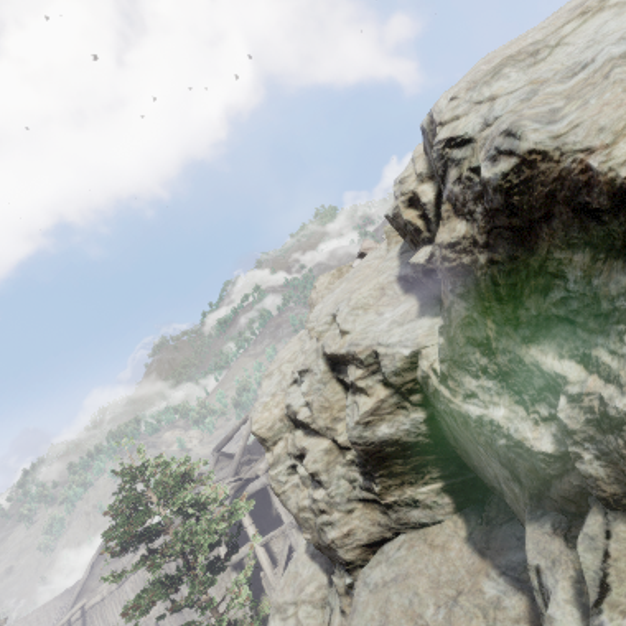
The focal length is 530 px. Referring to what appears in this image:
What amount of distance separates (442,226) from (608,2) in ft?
5.94

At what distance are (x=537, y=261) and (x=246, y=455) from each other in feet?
101

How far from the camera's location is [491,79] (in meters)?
3.26

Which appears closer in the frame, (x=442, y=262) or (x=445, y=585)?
(x=442, y=262)

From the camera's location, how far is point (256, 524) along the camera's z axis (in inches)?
1152

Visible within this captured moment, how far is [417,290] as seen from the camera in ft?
22.0

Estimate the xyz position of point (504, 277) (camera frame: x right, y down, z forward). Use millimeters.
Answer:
(1237, -240, 3273)

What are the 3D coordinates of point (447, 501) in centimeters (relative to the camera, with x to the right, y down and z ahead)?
(175, 234, 694)

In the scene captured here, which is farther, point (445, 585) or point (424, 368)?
point (445, 585)

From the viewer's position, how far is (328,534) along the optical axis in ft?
26.8

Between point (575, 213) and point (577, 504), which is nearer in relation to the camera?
point (575, 213)

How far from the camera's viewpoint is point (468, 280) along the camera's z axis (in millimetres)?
3664

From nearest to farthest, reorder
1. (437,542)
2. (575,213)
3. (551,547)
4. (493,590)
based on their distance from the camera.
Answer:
(575,213)
(551,547)
(493,590)
(437,542)

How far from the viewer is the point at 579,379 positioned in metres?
2.90

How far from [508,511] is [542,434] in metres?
3.07

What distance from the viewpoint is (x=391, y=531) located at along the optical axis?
7679mm

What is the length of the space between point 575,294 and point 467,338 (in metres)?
1.40

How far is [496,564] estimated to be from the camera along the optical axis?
5.79m

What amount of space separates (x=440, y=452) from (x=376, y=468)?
1.00 metres

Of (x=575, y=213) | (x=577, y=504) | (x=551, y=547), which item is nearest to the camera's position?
(x=575, y=213)

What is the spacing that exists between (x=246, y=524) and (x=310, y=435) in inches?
767

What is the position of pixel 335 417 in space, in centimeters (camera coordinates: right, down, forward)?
(37, 148, 802)

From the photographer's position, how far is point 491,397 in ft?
13.0
